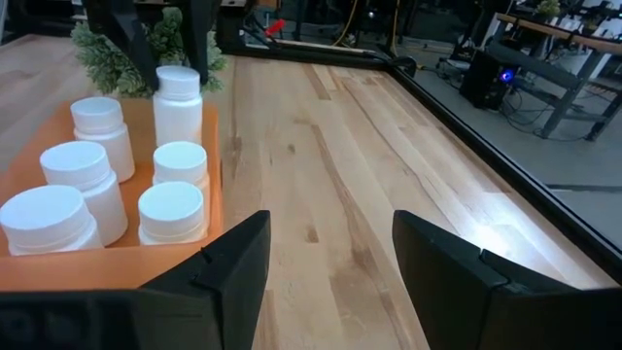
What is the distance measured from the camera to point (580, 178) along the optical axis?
235.1 centimetres

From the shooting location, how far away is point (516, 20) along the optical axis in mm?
3244

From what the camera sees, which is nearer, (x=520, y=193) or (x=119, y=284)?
(x=119, y=284)

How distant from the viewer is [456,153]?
1.505ft

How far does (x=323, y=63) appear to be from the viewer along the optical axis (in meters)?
0.72

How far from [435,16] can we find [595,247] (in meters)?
5.02

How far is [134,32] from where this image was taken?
0.24 metres

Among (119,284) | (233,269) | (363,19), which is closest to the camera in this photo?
(233,269)

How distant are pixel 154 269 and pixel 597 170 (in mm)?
3345

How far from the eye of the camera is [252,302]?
0.08 m

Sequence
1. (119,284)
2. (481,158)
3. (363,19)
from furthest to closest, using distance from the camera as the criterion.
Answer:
(363,19) > (481,158) > (119,284)

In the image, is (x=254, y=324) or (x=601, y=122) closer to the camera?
(x=254, y=324)

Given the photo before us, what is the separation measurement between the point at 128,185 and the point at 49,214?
0.14 meters

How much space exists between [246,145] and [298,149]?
65 millimetres

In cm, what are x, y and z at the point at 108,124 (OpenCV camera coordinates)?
(-16.7, -4.1, 26.2)

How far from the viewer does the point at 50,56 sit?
511 millimetres

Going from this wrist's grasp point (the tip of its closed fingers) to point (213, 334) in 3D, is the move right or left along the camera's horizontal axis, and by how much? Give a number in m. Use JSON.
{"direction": "left", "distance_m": 0.028}

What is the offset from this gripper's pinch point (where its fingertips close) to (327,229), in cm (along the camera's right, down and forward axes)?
(0.6, 3.2, 18.1)

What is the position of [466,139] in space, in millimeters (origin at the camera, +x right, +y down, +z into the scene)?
(244, -53, 486)

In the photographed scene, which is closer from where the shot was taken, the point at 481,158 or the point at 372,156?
the point at 372,156

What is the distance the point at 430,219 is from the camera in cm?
32.5

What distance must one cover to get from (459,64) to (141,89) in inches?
167.06

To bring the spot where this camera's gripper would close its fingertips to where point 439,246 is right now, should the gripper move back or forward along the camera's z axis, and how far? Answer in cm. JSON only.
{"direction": "back", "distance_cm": 3.1}

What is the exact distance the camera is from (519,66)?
10.028 ft

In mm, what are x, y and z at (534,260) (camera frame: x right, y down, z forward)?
(214, 82, 298)

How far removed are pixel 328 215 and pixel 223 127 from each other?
19.7 centimetres

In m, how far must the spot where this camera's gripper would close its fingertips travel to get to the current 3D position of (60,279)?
0.14
